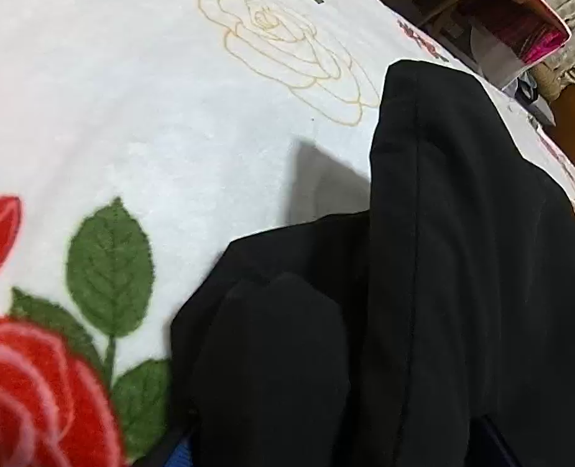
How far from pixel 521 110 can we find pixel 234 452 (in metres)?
1.172

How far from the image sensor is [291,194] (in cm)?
18.5

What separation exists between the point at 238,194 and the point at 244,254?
1.46 inches

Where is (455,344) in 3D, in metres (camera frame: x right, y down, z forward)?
(0.041, 0.027, 0.085)

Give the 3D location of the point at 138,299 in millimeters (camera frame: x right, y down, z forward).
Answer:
(-47, 19, 112)

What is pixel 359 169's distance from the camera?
0.237 m

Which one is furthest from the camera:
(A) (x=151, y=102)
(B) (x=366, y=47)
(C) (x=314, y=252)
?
(B) (x=366, y=47)

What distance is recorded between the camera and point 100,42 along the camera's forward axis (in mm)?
163

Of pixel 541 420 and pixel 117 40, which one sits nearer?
pixel 541 420

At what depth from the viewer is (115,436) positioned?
0.085 m

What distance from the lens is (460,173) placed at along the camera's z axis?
0.120 m

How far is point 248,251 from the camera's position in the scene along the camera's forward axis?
13.8 cm

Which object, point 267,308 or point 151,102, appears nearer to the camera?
point 267,308

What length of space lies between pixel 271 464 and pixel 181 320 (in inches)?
2.15

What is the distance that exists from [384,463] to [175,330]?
0.073 metres

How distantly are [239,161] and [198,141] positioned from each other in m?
0.022

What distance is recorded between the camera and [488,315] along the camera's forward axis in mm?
99

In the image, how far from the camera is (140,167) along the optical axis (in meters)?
0.141

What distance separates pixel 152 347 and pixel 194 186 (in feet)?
0.226

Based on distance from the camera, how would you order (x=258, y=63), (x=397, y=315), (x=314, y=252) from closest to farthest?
(x=397, y=315), (x=314, y=252), (x=258, y=63)

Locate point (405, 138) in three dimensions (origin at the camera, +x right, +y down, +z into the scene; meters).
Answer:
(0.040, -0.035, 0.127)

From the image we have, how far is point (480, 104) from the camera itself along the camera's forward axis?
14.4 cm

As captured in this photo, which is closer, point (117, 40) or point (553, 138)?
point (117, 40)
